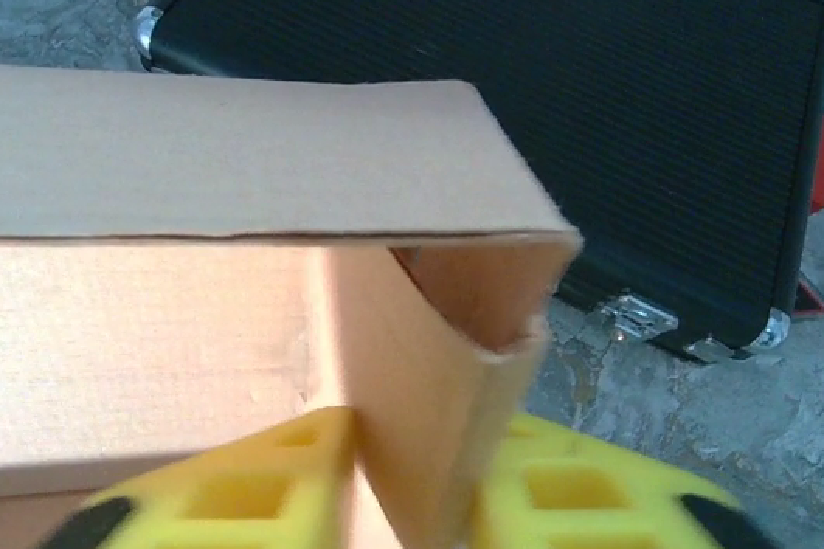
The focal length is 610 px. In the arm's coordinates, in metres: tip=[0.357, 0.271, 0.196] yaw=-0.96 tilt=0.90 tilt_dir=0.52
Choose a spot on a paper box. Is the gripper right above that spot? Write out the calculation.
Paper box: pixel (157, 265)
Where the gripper would land: (406, 433)
Gap right in the picture: about -0.045 m
Gap up in the picture: about 0.032 m
Picture right, in the arm's axes = (cos(yaw), sin(yaw)) = (cos(-0.96), sin(-0.96)) = (0.574, -0.819)
Picture up, in the arm's axes = (-sin(yaw), cos(yaw)) = (0.819, 0.574)
Move = gap right * picture right + gap up * picture up = -0.045 * (0.574, -0.819) + 0.032 * (0.819, 0.574) = (0.000, 0.055) m
New position = tip + move = (0.357, 0.271) + (0.000, 0.055) = (0.357, 0.326) m
Length of the move = sqrt(0.000^2 + 0.055^2) = 0.055 m
Lined up (within 0.02 m)? 0.055 >= 0.02, so no
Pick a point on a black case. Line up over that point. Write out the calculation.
Black case: pixel (650, 67)
Where the gripper would land: (406, 433)
Gap right in the picture: about 0.130 m
Gap up in the picture: about 0.168 m
Picture right, in the arm's axes = (cos(yaw), sin(yaw)) = (cos(-0.96), sin(-0.96)) = (0.574, -0.819)
Picture up, in the arm's axes = (-sin(yaw), cos(yaw)) = (0.819, 0.574)
Move = gap right * picture right + gap up * picture up = 0.130 * (0.574, -0.819) + 0.168 * (0.819, 0.574) = (0.212, -0.010) m
New position = tip + move = (0.357, 0.271) + (0.212, -0.010) = (0.569, 0.261) m
Length of the move = sqrt(0.212^2 + (-0.010)^2) = 0.212 m
Lined up before the move (within 0.02 m)? 0.212 >= 0.02, so no
